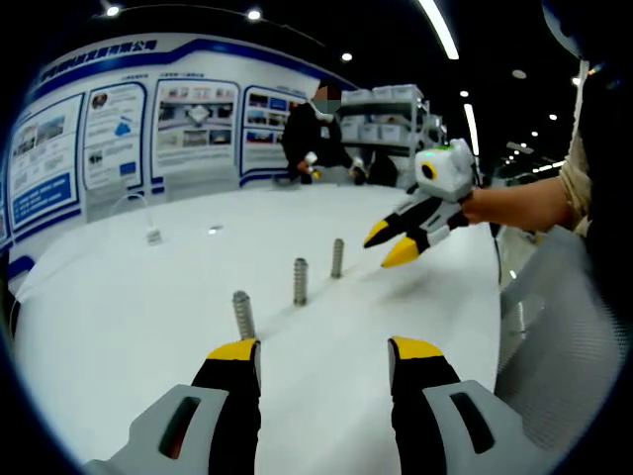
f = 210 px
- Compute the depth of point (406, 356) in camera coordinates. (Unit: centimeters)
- about 8.0 cm
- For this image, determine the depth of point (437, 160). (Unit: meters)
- about 0.222 m
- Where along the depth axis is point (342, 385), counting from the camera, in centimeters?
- about 14.4 cm
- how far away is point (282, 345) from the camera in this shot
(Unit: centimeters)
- about 18.2 cm
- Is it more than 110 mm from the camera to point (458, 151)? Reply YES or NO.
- YES
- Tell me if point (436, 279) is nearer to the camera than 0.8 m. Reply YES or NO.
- YES
